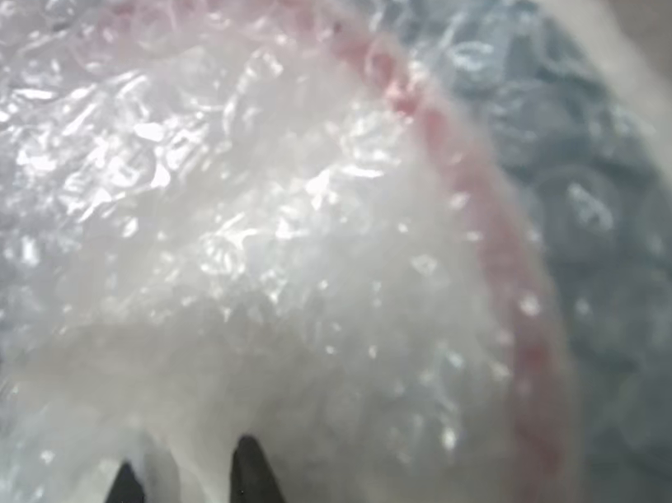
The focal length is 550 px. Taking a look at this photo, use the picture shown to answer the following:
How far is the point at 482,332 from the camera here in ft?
0.311

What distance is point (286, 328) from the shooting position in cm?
9.8

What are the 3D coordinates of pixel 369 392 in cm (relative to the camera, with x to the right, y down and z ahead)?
(0.4, 2.0, 9.8)

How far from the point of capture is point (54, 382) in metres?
0.107

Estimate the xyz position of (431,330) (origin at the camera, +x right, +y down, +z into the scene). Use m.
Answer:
(0.013, 0.011, 0.095)

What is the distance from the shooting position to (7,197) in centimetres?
9.8

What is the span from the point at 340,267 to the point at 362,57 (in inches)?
1.25

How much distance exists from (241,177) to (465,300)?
39 mm

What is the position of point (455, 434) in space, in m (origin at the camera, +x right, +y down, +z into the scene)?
(0.016, 0.025, 0.097)

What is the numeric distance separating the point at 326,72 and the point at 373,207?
2.1cm

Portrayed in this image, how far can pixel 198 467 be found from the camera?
10.3 cm

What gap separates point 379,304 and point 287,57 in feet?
0.131

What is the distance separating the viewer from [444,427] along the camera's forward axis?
0.097 m

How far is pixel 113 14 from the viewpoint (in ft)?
0.293

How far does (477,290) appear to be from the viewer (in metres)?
0.094

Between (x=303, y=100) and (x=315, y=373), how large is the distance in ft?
0.138

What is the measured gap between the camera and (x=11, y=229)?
0.326 ft

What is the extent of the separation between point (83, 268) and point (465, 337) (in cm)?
6.7
